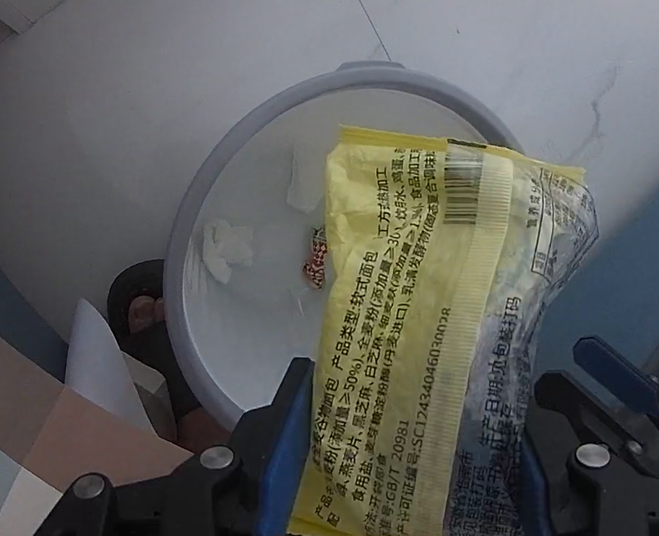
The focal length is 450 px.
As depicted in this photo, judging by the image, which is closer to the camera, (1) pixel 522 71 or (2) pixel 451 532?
(2) pixel 451 532

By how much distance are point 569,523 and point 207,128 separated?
387 mm

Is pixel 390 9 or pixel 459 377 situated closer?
pixel 459 377

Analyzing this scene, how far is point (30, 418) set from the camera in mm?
125

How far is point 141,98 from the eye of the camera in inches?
13.69

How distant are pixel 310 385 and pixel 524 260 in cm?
5.7

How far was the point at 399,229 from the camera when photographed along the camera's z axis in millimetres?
104

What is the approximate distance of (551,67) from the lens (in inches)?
18.40

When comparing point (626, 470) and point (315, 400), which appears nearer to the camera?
point (626, 470)

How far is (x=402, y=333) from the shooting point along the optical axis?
9.6 cm

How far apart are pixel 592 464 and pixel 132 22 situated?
0.43 meters

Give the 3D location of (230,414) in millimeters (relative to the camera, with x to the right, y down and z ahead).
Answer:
(-46, 66, 193)

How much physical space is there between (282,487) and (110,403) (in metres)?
0.16

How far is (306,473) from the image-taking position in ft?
0.32

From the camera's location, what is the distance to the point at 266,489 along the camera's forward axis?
0.235 ft

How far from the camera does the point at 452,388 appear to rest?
3.51 inches

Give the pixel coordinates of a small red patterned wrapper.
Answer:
(317,263)

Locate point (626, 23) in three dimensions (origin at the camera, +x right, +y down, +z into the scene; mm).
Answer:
(436, -380, 490)
